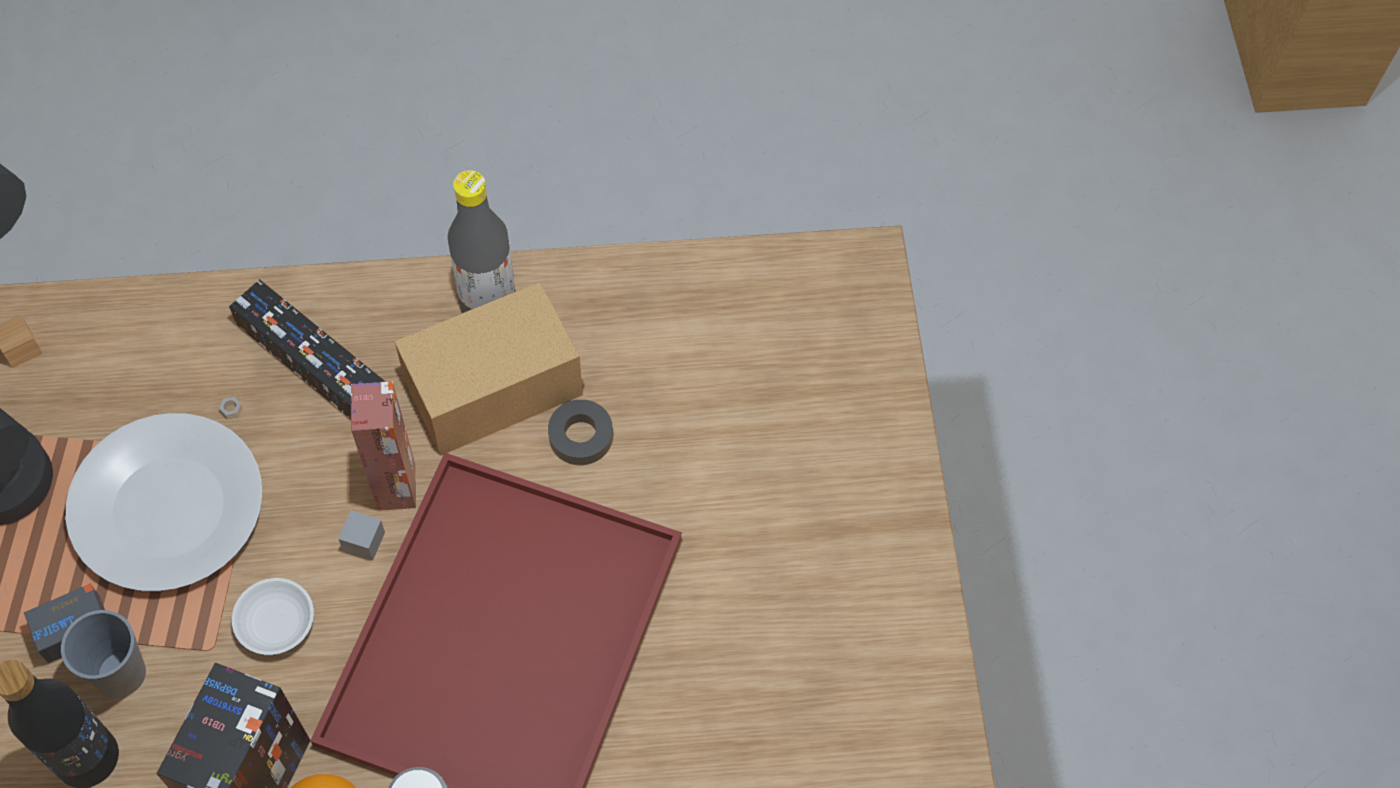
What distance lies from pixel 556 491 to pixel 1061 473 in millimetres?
1223

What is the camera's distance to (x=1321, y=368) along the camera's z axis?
2.930 meters

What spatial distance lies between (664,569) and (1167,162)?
164.6cm

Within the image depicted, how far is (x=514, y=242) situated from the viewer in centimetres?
300.5

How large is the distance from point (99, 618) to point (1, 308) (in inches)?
16.49

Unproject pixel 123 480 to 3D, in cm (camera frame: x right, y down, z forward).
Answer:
(-57.7, 8.7, 183.9)

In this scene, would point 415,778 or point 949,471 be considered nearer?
point 415,778

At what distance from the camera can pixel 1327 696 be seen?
8.791 ft

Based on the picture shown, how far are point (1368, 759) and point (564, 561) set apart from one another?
1.415m

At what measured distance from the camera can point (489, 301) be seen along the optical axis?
188.3 centimetres

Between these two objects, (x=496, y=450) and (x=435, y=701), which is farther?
(x=496, y=450)

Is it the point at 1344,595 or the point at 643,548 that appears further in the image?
the point at 1344,595

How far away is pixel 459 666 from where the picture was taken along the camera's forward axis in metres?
1.762

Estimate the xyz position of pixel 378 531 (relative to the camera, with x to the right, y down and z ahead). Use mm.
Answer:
(-315, 135, 1802)

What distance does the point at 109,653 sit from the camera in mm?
1754

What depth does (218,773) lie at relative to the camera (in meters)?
1.553

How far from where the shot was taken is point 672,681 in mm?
1763
